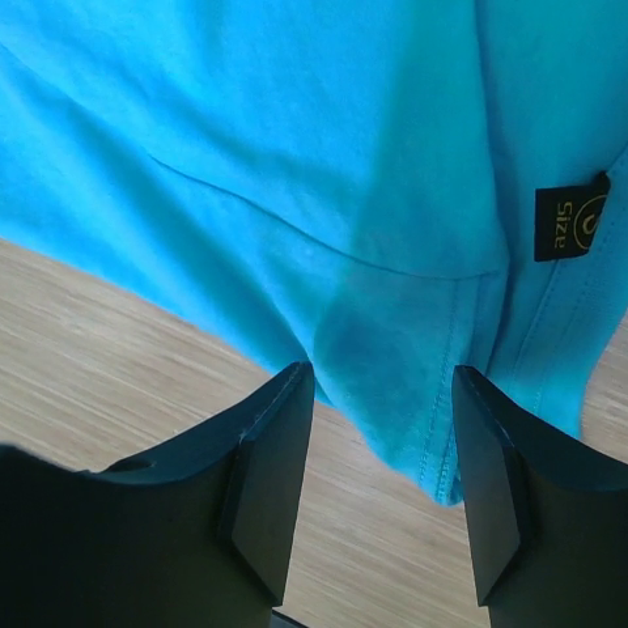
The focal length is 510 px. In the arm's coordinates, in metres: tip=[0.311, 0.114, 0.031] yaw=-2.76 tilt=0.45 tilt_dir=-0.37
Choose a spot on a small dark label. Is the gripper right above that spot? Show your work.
Small dark label: at (568, 212)
Going straight down, the gripper lands at: (391, 355)
Offset right in the picture ≈ 0.043 m
Offset up in the picture ≈ 0.051 m
Picture right, in the arm's axes = (cos(yaw), sin(yaw)) = (cos(-2.76), sin(-2.76)) = (-0.928, -0.372)
Picture up, in the arm's axes = (-sin(yaw), cos(yaw)) = (0.372, -0.928)
Move = offset right × picture right + offset up × picture up = 0.043 × (-0.928, -0.372) + 0.051 × (0.372, -0.928) = (-0.021, -0.063) m
Goal = tip + move = (0.311, 0.114) + (-0.021, -0.063) = (0.290, 0.051) m
Distance to move = √((-0.021)² + (-0.063)²) = 0.066 m
Lined up (within 0.02 m)? 0.066 ≥ 0.02, so no
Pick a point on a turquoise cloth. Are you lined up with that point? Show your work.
Turquoise cloth: at (306, 175)
Going straight down, the gripper lands at: (391, 355)
Offset right in the picture ≈ -0.024 m
Offset up in the picture ≈ 0.053 m
Picture right, in the arm's axes = (cos(yaw), sin(yaw)) = (cos(-2.76), sin(-2.76)) = (-0.928, -0.372)
Picture up, in the arm's axes = (-sin(yaw), cos(yaw)) = (0.372, -0.928)
Move = offset right × picture right + offset up × picture up = -0.024 × (-0.928, -0.372) + 0.053 × (0.372, -0.928) = (0.042, -0.040) m
Goal = tip + move = (0.311, 0.114) + (0.042, -0.040) = (0.353, 0.074) m
Distance to move = √(0.042² + (-0.040)²) = 0.058 m
Lined up (within 0.02 m)? 0.058 ≥ 0.02, so no
